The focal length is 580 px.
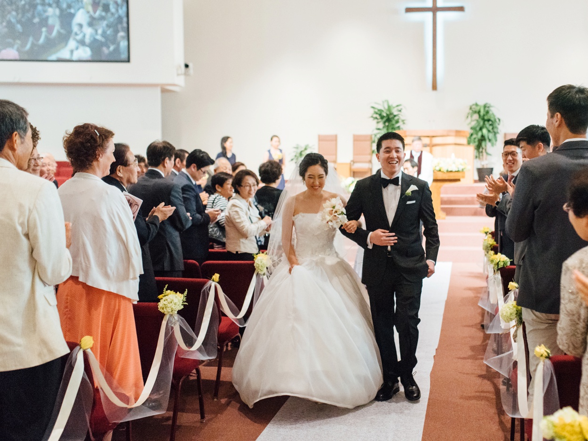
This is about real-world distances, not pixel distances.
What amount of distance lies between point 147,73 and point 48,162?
7.88 m

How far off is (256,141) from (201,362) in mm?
11052

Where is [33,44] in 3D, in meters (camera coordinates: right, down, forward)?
(-5.41, -3.65, 12.13)

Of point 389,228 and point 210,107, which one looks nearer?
point 389,228

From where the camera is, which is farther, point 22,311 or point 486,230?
point 486,230

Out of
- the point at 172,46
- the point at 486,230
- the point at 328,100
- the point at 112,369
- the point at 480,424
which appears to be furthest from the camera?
the point at 328,100

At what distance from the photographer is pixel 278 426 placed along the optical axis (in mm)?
3427

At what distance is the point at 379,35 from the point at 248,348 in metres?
12.1

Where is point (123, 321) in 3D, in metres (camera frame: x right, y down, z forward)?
(-0.83, 0.49, 2.85)

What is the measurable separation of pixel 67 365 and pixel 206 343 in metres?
1.24

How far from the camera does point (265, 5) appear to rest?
47.7ft

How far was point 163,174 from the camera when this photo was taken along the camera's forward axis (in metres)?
4.40

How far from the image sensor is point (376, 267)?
373 cm

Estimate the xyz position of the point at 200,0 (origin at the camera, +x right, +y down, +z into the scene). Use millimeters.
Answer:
(-2338, -5527, 14642)

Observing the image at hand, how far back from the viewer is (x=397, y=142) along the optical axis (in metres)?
3.77

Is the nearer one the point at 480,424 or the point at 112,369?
the point at 112,369

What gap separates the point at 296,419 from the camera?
351cm

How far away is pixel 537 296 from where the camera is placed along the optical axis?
8.89 ft

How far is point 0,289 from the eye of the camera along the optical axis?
6.92ft

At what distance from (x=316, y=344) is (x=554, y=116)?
6.01 ft

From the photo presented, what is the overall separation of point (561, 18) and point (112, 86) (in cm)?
1029

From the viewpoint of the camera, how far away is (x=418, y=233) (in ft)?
12.3

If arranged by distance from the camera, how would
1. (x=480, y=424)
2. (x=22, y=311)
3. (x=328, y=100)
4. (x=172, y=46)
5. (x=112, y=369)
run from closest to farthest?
(x=22, y=311), (x=112, y=369), (x=480, y=424), (x=172, y=46), (x=328, y=100)
